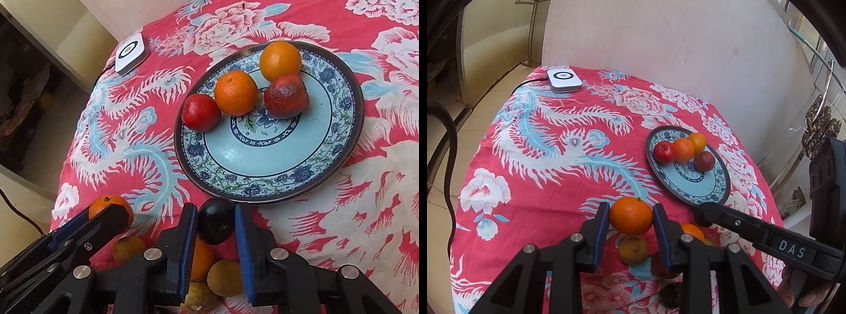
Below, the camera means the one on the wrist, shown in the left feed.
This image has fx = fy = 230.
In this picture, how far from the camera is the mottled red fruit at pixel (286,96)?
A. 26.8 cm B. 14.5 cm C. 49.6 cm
B

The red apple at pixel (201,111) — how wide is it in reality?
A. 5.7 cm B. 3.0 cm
B

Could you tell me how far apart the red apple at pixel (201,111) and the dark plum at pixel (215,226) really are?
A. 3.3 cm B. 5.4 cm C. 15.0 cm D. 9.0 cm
D

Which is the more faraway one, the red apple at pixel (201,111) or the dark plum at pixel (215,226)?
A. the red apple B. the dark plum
A

